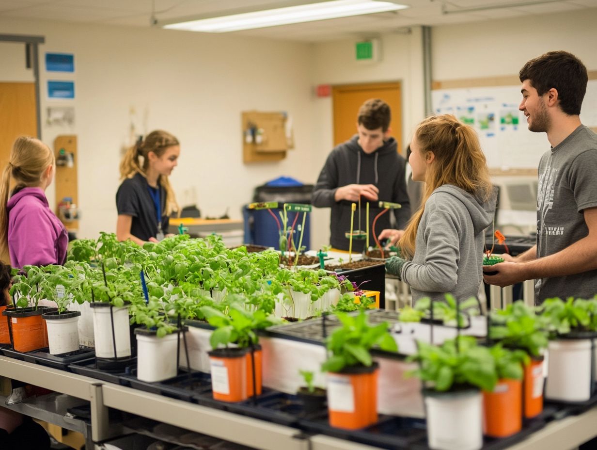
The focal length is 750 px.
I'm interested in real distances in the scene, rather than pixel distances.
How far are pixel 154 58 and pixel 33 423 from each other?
489 cm

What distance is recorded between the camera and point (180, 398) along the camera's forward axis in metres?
2.01

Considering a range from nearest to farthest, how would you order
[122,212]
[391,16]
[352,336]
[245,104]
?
[352,336]
[122,212]
[391,16]
[245,104]

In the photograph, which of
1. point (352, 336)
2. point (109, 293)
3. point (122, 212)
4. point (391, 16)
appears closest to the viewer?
point (352, 336)

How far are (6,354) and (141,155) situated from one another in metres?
1.84

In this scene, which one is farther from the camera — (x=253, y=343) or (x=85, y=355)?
(x=85, y=355)

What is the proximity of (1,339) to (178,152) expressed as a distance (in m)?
1.79

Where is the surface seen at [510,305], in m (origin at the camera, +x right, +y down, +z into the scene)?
(0.50, 0.19, 1.77)

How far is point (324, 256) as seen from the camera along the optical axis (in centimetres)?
388

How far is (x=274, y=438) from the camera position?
1.76m

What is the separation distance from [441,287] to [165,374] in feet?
2.83

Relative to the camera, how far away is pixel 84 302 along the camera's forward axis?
8.36ft

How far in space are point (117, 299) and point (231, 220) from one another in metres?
4.67

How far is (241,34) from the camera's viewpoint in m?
7.73

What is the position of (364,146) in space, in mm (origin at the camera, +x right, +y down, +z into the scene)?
(400, -477, 4574)

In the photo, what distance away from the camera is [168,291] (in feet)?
8.13

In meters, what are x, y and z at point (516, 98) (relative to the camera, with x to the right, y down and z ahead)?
(2.00, -1.16, 6.86)

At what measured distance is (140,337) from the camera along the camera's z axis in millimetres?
2090

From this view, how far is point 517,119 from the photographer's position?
6.85 metres

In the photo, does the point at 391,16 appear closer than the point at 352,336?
No

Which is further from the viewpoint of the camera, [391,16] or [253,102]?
[253,102]

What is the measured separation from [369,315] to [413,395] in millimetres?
408

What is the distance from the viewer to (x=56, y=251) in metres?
3.25
